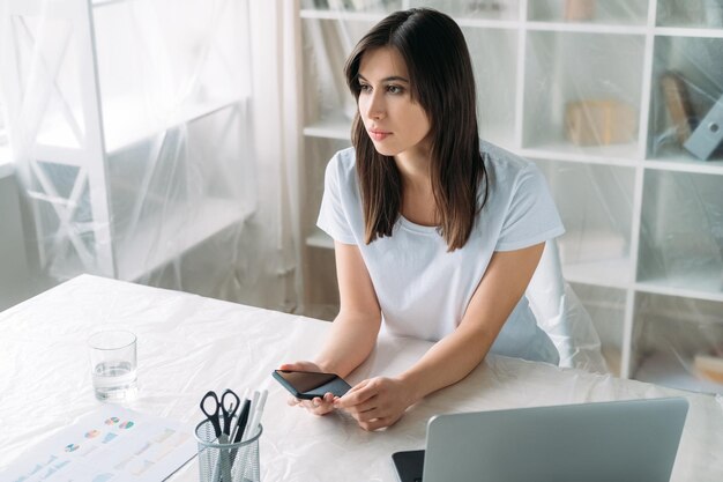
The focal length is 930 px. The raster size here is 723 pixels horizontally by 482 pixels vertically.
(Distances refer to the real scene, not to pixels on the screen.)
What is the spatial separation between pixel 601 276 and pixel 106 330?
5.38 feet

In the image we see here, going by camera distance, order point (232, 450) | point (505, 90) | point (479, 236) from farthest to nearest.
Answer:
1. point (505, 90)
2. point (479, 236)
3. point (232, 450)

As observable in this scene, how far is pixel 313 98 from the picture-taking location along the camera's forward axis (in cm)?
308

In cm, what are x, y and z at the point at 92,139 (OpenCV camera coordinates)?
(-70, -26, 243)

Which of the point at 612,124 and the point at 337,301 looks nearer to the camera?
the point at 612,124

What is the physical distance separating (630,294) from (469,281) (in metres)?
1.21

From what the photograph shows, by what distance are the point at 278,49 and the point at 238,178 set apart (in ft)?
1.45

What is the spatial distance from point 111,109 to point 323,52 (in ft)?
2.51

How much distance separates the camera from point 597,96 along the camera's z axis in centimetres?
268

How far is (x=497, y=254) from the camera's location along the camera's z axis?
5.41 feet

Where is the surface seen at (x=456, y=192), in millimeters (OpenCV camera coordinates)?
(168, -86, 1644)

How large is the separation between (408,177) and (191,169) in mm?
1286

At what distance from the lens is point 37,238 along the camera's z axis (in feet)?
8.26

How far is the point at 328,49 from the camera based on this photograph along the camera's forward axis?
3.00 m

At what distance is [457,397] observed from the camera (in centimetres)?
144

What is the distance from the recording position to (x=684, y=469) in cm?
125

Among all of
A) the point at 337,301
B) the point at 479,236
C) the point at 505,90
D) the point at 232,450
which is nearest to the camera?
the point at 232,450

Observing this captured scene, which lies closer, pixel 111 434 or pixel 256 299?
pixel 111 434

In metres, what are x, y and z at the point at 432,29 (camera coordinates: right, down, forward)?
(0.12, -0.36, 1.58)

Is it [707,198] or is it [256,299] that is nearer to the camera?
[707,198]

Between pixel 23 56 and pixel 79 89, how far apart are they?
15 centimetres

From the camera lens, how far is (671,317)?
2756mm

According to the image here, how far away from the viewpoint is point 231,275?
3.10 m
